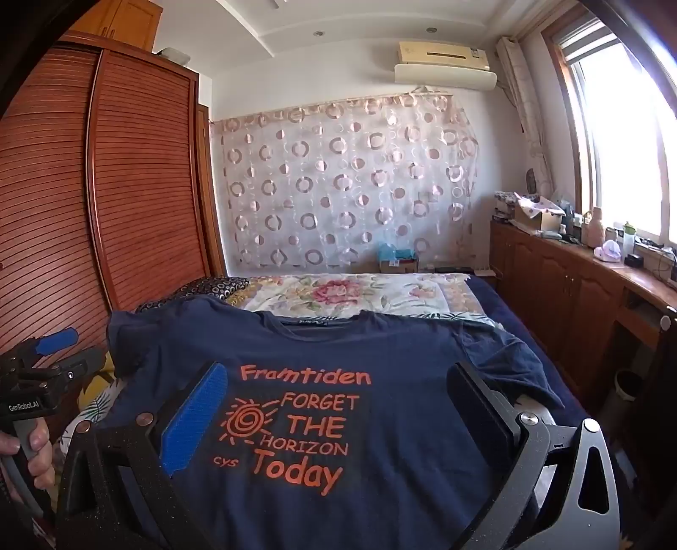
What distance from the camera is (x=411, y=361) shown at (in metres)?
0.350

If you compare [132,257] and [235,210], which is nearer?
[132,257]

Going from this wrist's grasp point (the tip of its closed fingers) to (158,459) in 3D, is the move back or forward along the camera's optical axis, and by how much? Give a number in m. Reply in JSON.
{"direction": "back", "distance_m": 0.082}

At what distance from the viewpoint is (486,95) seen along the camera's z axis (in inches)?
58.73

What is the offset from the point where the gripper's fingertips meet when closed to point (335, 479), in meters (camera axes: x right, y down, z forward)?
(-0.003, 0.136, 0.062)

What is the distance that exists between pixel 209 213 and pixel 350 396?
1.431m

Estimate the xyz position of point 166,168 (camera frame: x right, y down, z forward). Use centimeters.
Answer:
(-81.0, -56.5, 95.4)

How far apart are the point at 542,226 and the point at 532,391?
4.961 ft

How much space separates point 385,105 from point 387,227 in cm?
102.3

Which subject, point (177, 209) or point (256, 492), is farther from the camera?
point (177, 209)

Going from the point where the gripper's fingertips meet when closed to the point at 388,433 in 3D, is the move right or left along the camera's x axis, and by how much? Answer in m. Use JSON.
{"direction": "right", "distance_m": 0.052}

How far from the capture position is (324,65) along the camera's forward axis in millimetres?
1609

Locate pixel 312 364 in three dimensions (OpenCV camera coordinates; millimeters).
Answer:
(-36, 111, 364)

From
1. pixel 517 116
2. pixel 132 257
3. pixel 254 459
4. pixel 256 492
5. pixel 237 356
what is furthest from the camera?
pixel 517 116

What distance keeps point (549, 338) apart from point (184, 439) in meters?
1.645

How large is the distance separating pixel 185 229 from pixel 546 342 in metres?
2.078

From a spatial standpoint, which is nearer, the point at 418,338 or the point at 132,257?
the point at 418,338

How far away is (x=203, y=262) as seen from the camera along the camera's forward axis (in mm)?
1315

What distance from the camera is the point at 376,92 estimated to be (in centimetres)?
165.4

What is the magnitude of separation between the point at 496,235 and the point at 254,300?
1831 mm

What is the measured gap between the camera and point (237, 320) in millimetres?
461

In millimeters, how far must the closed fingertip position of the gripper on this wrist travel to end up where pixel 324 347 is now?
281

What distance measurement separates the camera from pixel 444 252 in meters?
2.008

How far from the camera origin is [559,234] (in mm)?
1180

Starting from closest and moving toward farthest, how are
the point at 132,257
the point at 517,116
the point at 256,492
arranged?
the point at 256,492
the point at 132,257
the point at 517,116

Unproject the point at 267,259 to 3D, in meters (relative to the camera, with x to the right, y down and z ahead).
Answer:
(-0.624, -0.251, 2.275)

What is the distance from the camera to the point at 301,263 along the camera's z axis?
7.332 ft
